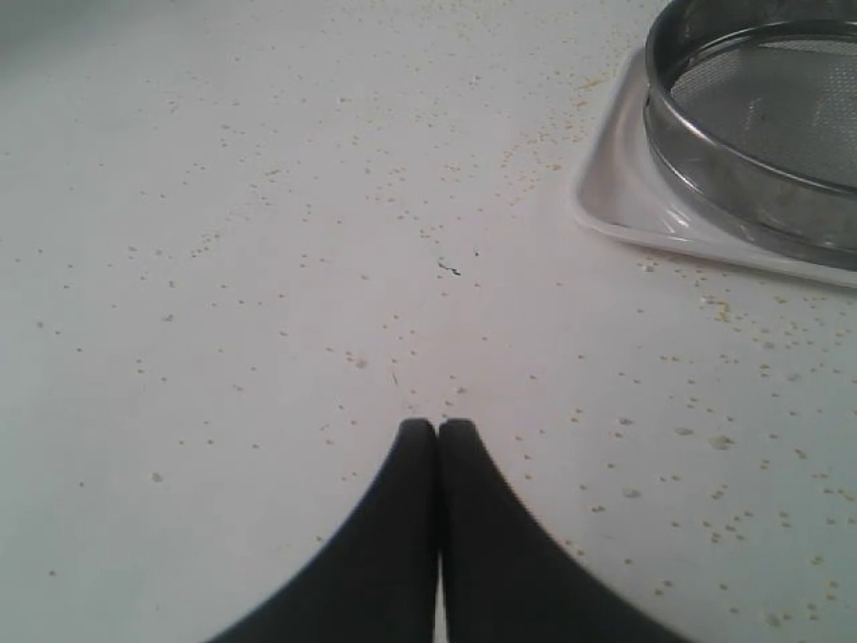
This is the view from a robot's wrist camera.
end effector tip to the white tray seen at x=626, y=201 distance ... 25.8 cm
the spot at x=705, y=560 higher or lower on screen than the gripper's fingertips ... lower
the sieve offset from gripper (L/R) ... right: 17.6 cm
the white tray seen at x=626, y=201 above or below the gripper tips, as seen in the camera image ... above
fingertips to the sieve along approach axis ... 27.5 cm
